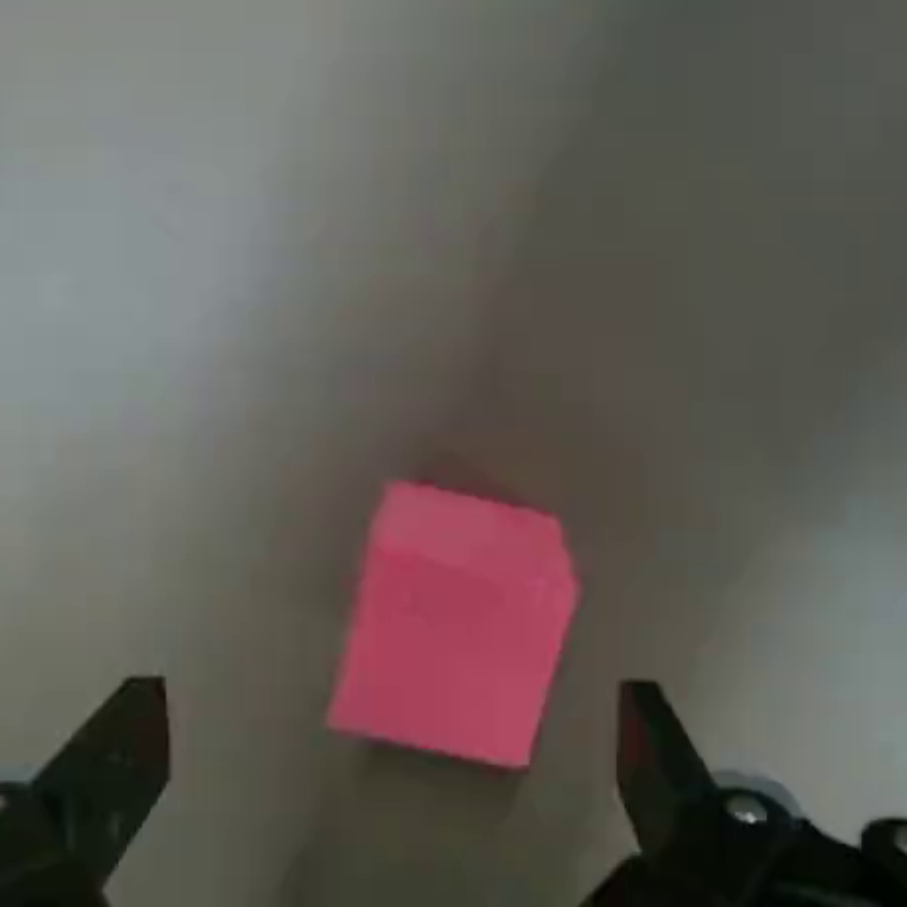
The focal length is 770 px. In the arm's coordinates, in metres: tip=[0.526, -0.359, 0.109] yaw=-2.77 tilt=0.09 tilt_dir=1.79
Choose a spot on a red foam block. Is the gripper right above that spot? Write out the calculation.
Red foam block: at (467, 591)
Going straight down, the gripper lands at: (413, 593)
Offset right in the image ≈ 0.014 m
Offset up in the image ≈ 0.001 m
Image right, in the arm's axes = (cos(yaw), sin(yaw)) = (cos(-2.77), sin(-2.77)) = (-0.932, -0.363)
Image up, in the arm's axes = (-sin(yaw), cos(yaw)) = (0.363, -0.932)
Move = offset right · image right + offset up · image up = 0.014 · (-0.932, -0.363) + 0.001 · (0.363, -0.932) = (-0.013, -0.006) m
New position = tip + move = (0.526, -0.359) + (-0.013, -0.006) = (0.513, -0.365) m
Length of the move = √((-0.013)² + (-0.006)²) = 0.014 m
Lined up (within 0.02 m)? 0.014 < 0.02, so yes
